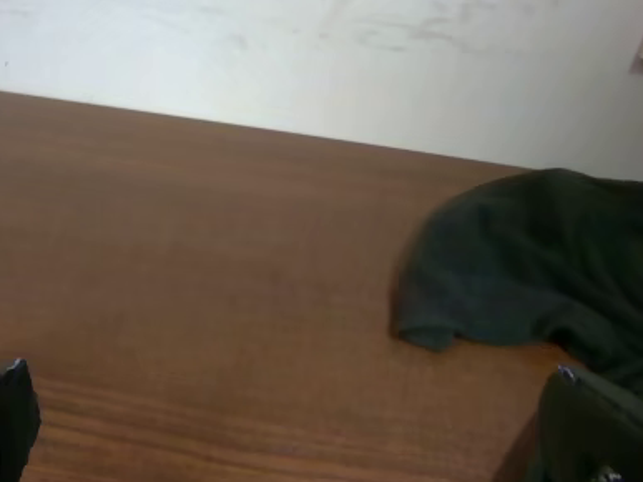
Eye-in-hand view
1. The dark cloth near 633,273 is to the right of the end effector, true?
Yes.
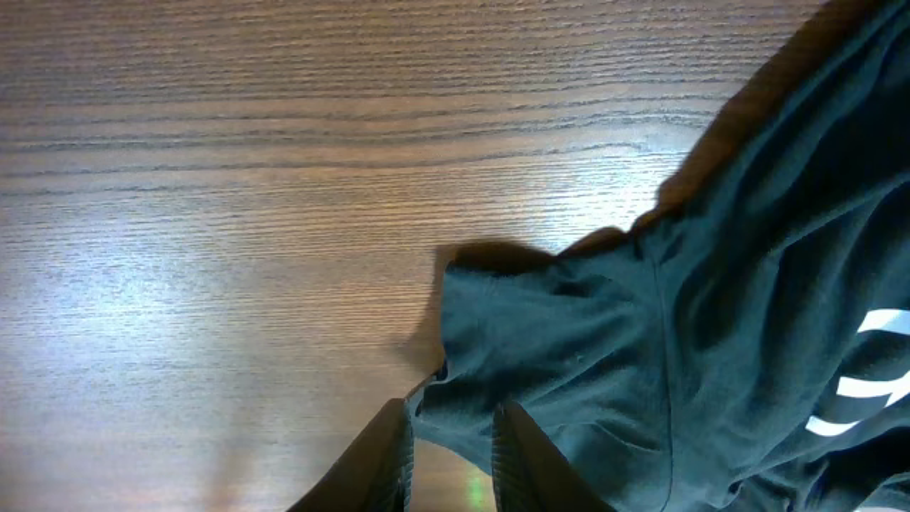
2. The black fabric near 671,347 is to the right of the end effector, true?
Yes.
